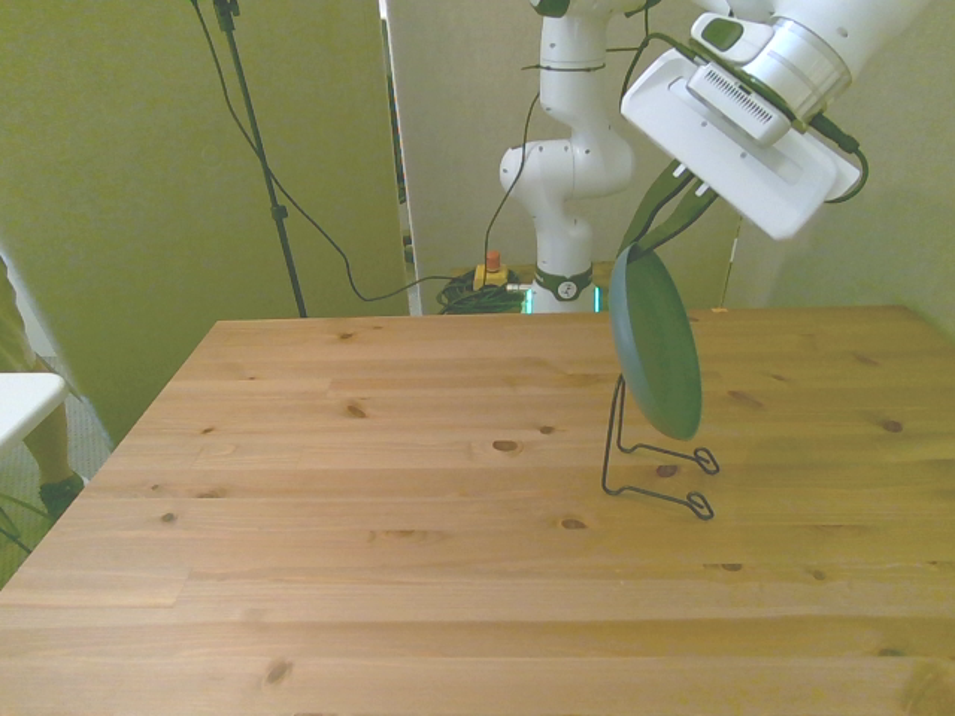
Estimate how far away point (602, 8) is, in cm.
84.3
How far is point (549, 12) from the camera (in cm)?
83.9
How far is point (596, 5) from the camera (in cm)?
83.4
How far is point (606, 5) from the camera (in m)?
0.838
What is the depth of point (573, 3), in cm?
82.5
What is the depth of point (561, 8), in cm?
82.8
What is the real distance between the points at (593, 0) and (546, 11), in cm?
6.5
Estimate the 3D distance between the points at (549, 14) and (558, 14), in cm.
1.3
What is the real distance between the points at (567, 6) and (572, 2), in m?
0.009
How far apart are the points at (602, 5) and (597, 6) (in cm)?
0.6
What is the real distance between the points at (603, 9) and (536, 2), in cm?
10.1
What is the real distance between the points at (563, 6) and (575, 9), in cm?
2.3
